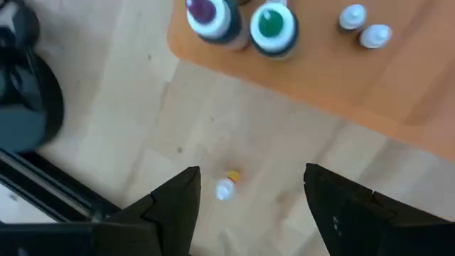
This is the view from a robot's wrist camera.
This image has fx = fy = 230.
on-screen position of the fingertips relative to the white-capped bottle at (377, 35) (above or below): below
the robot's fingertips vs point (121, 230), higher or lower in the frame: higher
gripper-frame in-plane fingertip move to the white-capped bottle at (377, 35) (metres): right 0.108, then up 0.065
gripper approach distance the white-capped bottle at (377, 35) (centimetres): 10.2
